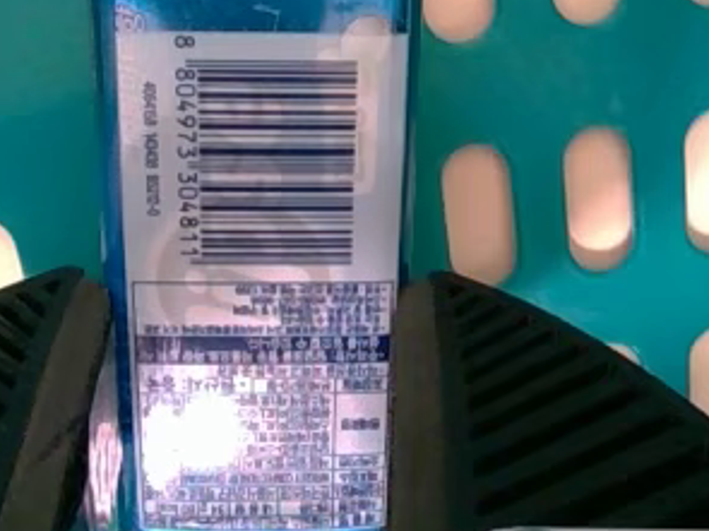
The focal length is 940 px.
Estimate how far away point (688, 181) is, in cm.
13.8
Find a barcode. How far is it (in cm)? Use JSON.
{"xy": [279, 116], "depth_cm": 11.7}
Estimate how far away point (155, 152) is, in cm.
11.7
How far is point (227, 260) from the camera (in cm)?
12.1
